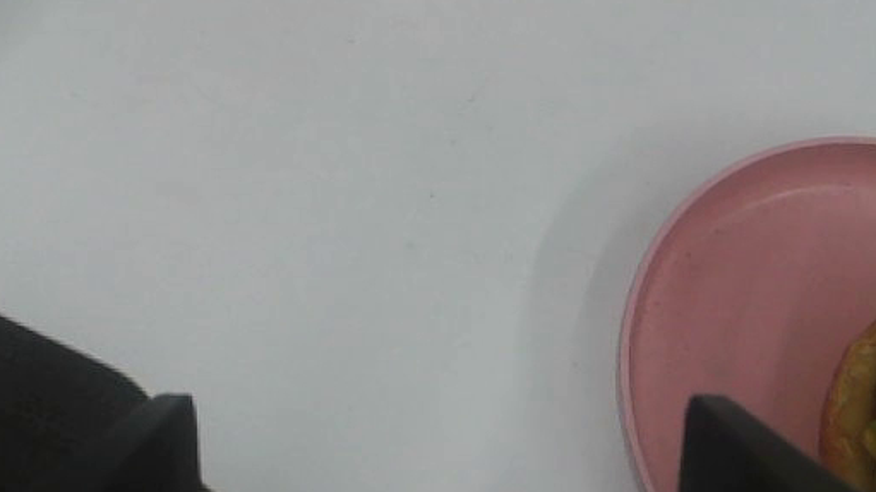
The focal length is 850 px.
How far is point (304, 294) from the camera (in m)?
0.339
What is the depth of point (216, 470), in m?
0.316
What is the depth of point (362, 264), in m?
0.344
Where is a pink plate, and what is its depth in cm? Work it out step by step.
Pixel: (818, 234)
Opposite edges: (680, 207), (835, 364)
Apparent size = √((835 - 680)² + (364 - 207)²) = 221 px
True size ≈ 8.7 cm
Distance = focal length × true size / apparent size = 850 × 8.7 / 221 = 33.5 cm
